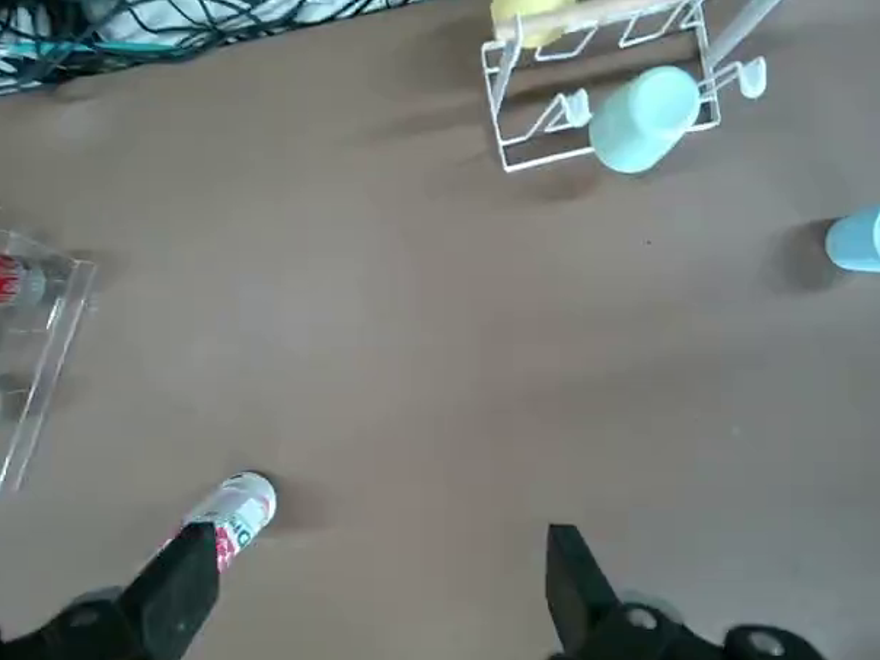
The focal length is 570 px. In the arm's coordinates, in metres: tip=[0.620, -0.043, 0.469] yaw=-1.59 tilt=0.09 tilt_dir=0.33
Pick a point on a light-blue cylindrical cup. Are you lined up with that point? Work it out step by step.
Light-blue cylindrical cup: pixel (641, 121)
Spot straight below the gripper: (430, 377)
Gap right in the image ~ 0.172 m
Gap up in the image ~ 0.218 m
Image right, in the arm's axes = (cos(yaw), sin(yaw)) = (cos(-1.59), sin(-1.59)) = (-0.019, -1.000)
Image up, in the arm's axes = (-sin(yaw), cos(yaw)) = (1.000, -0.019)
Move = gap right * image right + gap up * image up = 0.172 * (-0.019, -1.000) + 0.218 * (1.000, -0.019) = (0.215, -0.176) m
Target = tip + move = (0.620, -0.043) + (0.215, -0.176) = (0.835, -0.219) m
Distance to move = sqrt(0.215**2 + (-0.176)**2) = 0.278 m
Lined up (within 0.02 m)? 0.278 >= 0.02, so no
